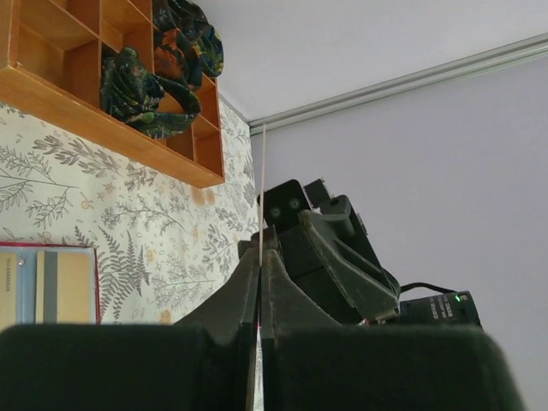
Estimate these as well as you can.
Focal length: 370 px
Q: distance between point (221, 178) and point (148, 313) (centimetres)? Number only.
22.9
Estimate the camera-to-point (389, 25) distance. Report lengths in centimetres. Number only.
64.5
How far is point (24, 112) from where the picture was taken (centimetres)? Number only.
32.6
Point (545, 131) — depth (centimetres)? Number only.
70.4
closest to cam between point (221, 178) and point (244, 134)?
point (221, 178)
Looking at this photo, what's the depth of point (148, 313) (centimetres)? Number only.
42.7
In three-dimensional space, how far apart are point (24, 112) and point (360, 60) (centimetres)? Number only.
60.3
